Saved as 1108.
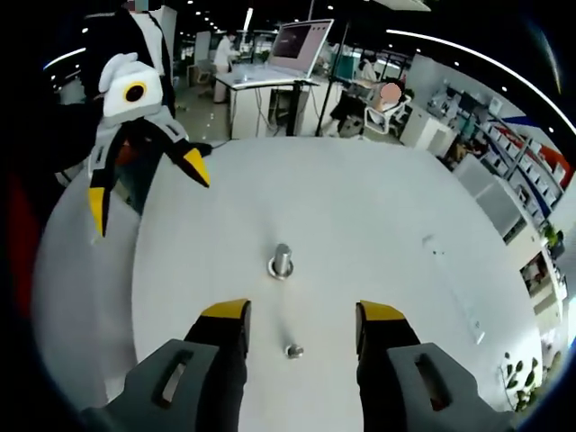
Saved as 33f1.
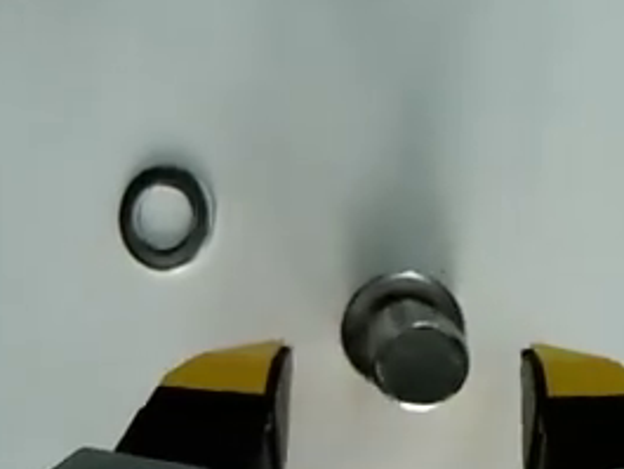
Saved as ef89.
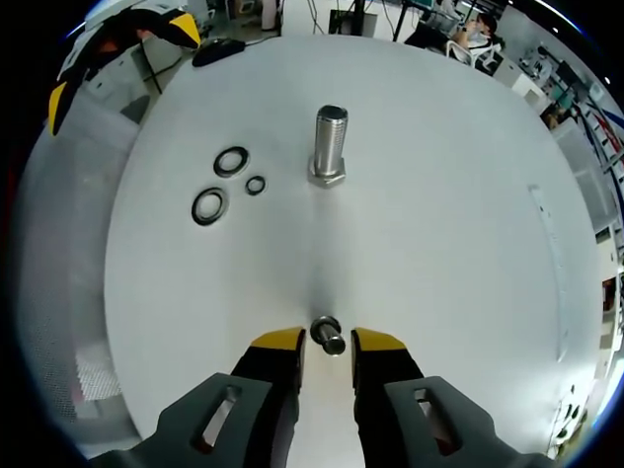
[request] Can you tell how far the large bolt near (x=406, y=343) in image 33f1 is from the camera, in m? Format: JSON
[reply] {"estimate_m": 0.09}
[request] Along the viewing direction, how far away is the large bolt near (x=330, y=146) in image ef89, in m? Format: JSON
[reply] {"estimate_m": 0.13}
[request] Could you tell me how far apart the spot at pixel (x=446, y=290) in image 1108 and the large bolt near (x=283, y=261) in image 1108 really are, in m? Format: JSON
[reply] {"estimate_m": 0.35}
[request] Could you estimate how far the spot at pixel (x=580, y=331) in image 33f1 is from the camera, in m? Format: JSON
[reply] {"estimate_m": 0.15}
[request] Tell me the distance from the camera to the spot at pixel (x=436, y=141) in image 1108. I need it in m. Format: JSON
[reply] {"estimate_m": 2.44}
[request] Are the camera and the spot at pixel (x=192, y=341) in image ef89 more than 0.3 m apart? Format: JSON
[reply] {"estimate": false}
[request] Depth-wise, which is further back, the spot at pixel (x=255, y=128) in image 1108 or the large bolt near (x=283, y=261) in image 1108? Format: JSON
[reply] {"estimate": "spot at pixel (x=255, y=128) in image 1108"}
